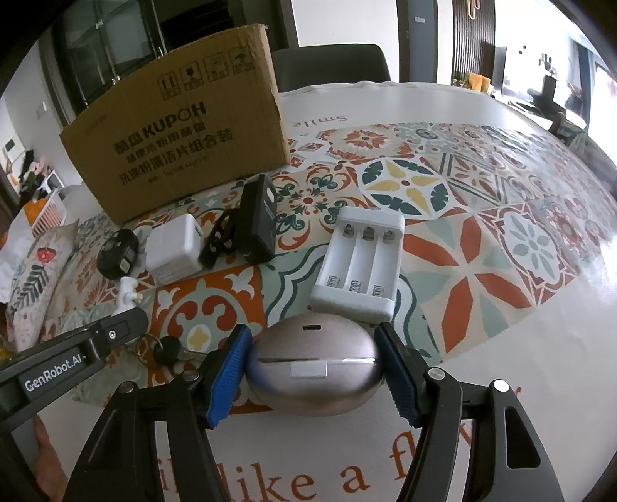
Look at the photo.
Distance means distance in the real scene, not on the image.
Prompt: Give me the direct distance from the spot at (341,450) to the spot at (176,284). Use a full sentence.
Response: Taking depth into account, the spot at (341,450) and the spot at (176,284) are 16.0 centimetres apart.

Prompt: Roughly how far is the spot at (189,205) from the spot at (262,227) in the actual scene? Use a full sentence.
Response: distance from the spot at (189,205) to the spot at (262,227) is roughly 12.5 centimetres

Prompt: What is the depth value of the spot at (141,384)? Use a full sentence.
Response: Measured from the camera, the spot at (141,384) is 11.8 centimetres away.

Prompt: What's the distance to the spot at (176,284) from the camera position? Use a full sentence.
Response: The spot at (176,284) has a depth from the camera of 16.3 centimetres.

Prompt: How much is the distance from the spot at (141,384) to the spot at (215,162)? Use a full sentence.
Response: A straight line from the spot at (141,384) to the spot at (215,162) would be 20.3 centimetres long.

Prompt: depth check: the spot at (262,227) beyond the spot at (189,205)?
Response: no

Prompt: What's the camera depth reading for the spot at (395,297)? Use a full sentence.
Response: The camera is separated from the spot at (395,297) by 12.5 centimetres.

